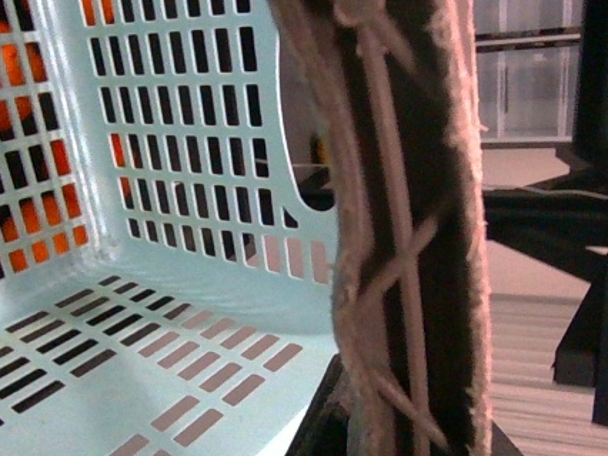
camera-to-slotted floor at (43, 399) distance: 0.27 metres
distance from the slotted floor at (43, 399) to the surface at (150, 251): 0.12 metres
depth at the surface at (211, 197): 0.32 metres
point-to-point distance the surface at (234, 248)–the surface at (46, 19): 0.16 metres
sensor-to-surface at (234, 248) distance: 0.33 metres
lens-to-surface at (201, 294) distance: 0.33 metres
the surface at (46, 19) camera depth: 0.33 metres
the surface at (50, 114) distance from lens: 0.34 metres
